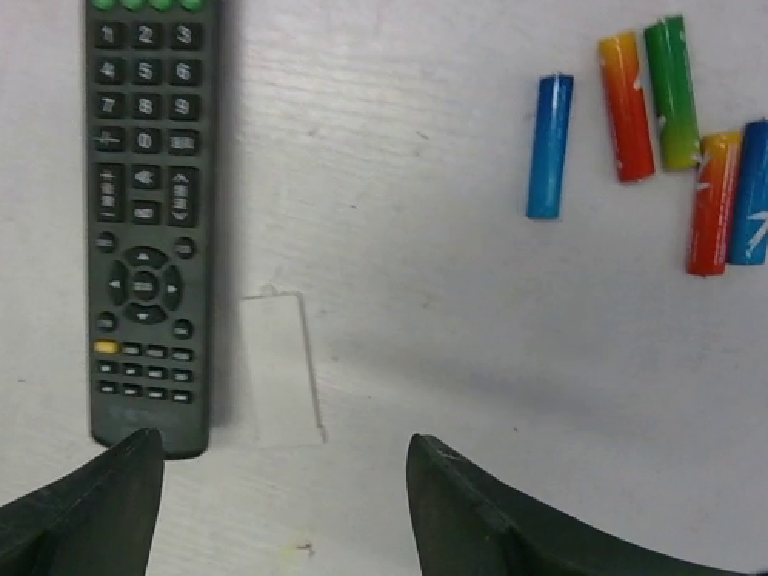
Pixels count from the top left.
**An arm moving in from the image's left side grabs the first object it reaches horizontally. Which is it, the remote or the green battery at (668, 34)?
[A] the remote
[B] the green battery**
[A] the remote

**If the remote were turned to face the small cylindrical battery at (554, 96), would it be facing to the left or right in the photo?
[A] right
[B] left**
[A] right

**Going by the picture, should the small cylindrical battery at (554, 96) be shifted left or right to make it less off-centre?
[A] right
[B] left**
[B] left

